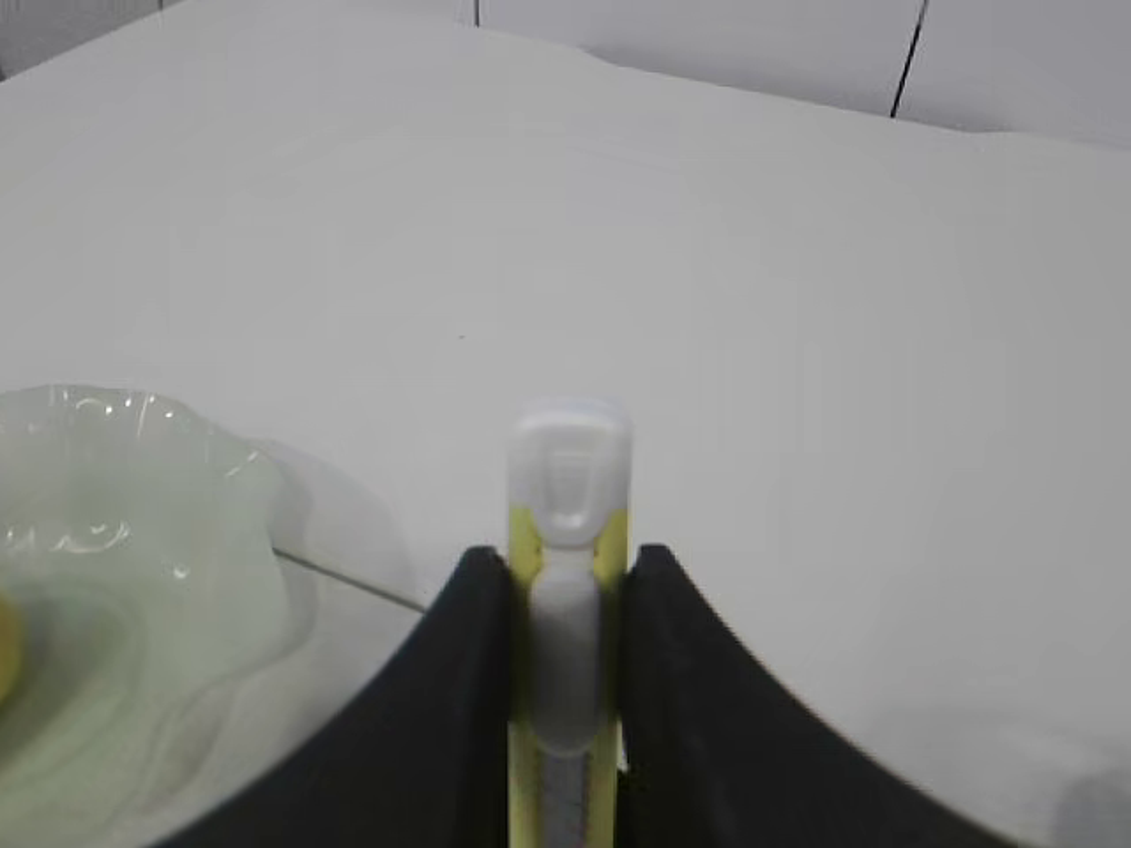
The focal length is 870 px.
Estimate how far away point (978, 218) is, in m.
0.60
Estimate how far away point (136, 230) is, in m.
0.57
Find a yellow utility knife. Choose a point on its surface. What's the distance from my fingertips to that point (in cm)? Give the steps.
Where the fingertips would meet: at (560, 572), depth ≈ 12.1 cm
Yellow utility knife: at (571, 446), depth ≈ 10.4 cm
Ahead = object depth - fingertip depth = 10.4 - 12.1 = -1.7 cm
Right of the fingertips ≈ 0.2 cm
Down from the fingertips ≈ -1.9 cm
Total distance = √(ahead² + right² + down²) = √((-1.7)² + 0.2² + (-1.9)²) = 2.6 cm
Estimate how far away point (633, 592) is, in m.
0.10
